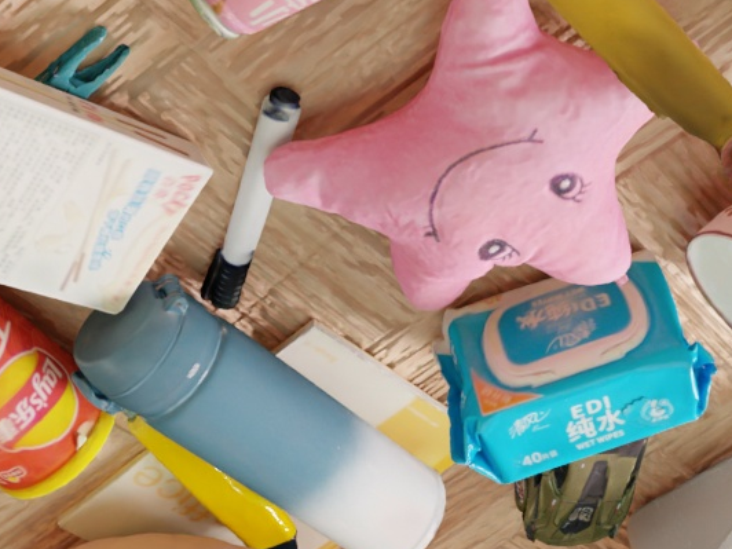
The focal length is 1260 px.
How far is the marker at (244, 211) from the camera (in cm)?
60.4
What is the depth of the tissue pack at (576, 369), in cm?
66.1
